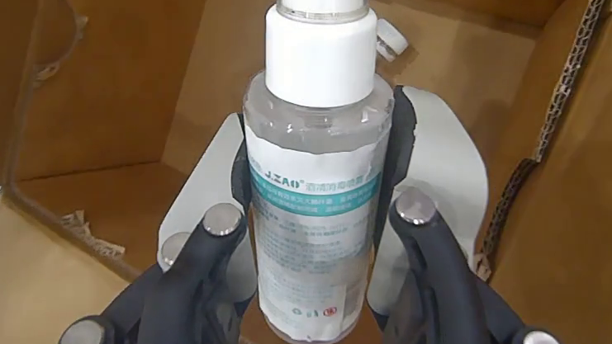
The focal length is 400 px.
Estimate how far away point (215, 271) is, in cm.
7.9
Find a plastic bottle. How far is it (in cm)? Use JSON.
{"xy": [316, 110], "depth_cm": 9.2}
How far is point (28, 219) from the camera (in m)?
0.251
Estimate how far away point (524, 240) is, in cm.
14.7
